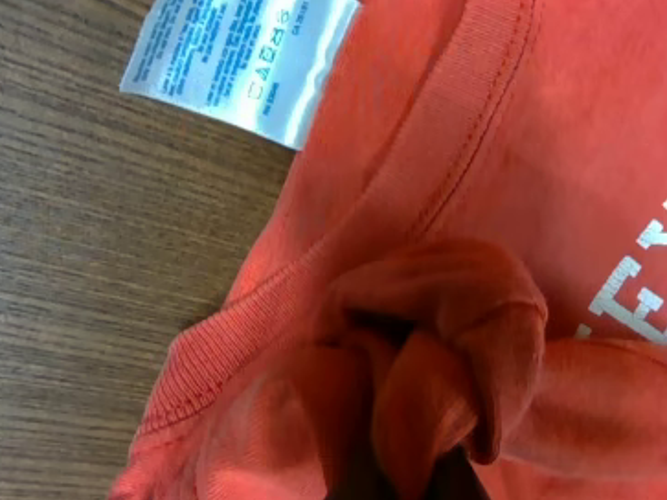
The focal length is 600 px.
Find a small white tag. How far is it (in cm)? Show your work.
Position in the image: (243, 28)
Endpoints: (152, 5), (326, 74)
Size in the image = sqrt((326 - 152)**2 + (74 - 5)**2) = 187 px
True size ~ 3.7 cm
Depth = focal length * true size / size in the image = 600 * 3.7 / 187 = 11.9 cm
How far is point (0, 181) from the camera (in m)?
0.116
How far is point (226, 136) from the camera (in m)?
0.129
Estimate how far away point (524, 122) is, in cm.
15.4
